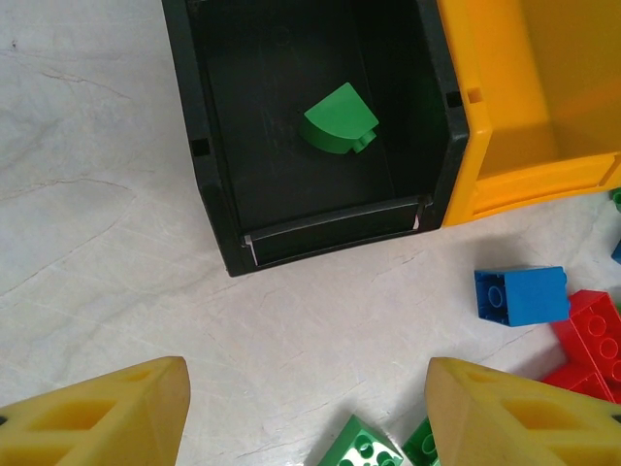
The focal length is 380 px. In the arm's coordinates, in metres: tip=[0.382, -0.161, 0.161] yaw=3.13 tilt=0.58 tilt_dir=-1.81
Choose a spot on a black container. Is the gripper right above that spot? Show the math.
Black container: pixel (257, 62)
Spot straight below the gripper: (272, 316)
Error right in the image ≈ -0.010 m
Error up in the image ≈ 0.156 m
Image right, in the arm's axes = (cos(yaw), sin(yaw)) = (cos(3.13), sin(3.13)) = (-1.000, 0.012)
Image up, in the arm's axes = (-sin(yaw), cos(yaw)) = (-0.012, -1.000)
Move = error right × image right + error up × image up = -0.010 × (-1.000, 0.012) + 0.156 × (-0.012, -1.000) = (0.008, -0.156) m
Target = tip + move = (0.382, -0.161) + (0.008, -0.156) = (0.390, -0.317) m
Length of the move = √(0.008² + (-0.156)²) = 0.156 m
Lined up (within 0.02 m)? 0.156 ≥ 0.02, so no
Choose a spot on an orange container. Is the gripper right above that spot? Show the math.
Orange container: pixel (538, 62)
Spot straight below the gripper: (272, 316)
Error right in the image ≈ 0.180 m
Error up in the image ≈ 0.168 m
Image right, in the arm's axes = (cos(yaw), sin(yaw)) = (cos(3.13), sin(3.13)) = (-1.000, 0.012)
Image up, in the arm's axes = (-sin(yaw), cos(yaw)) = (-0.012, -1.000)
Move = error right × image right + error up × image up = 0.180 × (-1.000, 0.012) + 0.168 × (-0.012, -1.000) = (-0.182, -0.166) m
Target = tip + move = (0.382, -0.161) + (-0.182, -0.166) = (0.200, -0.327) m
Length of the move = √((-0.182)² + (-0.166)²) = 0.246 m
Lined up (within 0.02 m)? 0.246 ≥ 0.02, so no
